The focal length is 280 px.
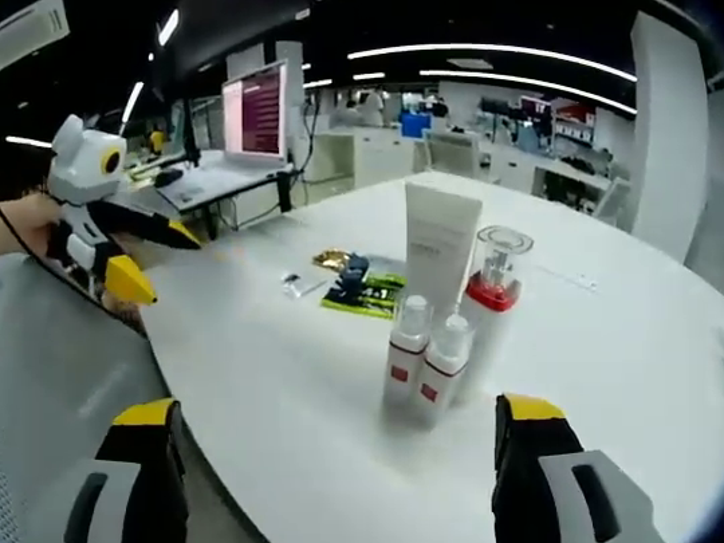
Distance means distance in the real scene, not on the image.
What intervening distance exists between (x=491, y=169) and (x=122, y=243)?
249.8 cm

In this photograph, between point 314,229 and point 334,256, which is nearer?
point 334,256

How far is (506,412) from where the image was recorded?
8.7cm

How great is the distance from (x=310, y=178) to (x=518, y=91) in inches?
165.89

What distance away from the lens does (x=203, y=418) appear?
22.4 cm

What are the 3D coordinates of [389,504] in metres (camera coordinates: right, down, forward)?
(0.026, 0.182, 0.167)

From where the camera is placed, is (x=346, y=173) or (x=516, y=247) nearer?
(x=516, y=247)

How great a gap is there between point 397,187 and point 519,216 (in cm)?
41.2

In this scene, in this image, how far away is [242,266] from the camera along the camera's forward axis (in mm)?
481

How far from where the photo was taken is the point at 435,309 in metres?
0.232

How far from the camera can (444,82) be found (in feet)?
15.385

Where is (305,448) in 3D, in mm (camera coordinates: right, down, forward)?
(-47, 156, 211)

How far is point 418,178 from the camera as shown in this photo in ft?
3.421

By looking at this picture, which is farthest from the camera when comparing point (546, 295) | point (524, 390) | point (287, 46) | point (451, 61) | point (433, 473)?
point (451, 61)

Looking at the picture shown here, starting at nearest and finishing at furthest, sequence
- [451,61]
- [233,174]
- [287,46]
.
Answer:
[233,174], [287,46], [451,61]

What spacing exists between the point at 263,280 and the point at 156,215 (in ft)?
0.739

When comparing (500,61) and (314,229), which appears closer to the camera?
(314,229)

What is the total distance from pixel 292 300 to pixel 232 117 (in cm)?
59.9

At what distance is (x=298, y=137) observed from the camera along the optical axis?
3.431 metres

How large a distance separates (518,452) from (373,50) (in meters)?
5.666

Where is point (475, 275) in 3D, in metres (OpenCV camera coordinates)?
(0.085, 0.003, 0.202)

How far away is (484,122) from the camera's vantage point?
179.09 inches

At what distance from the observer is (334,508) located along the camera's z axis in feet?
0.536
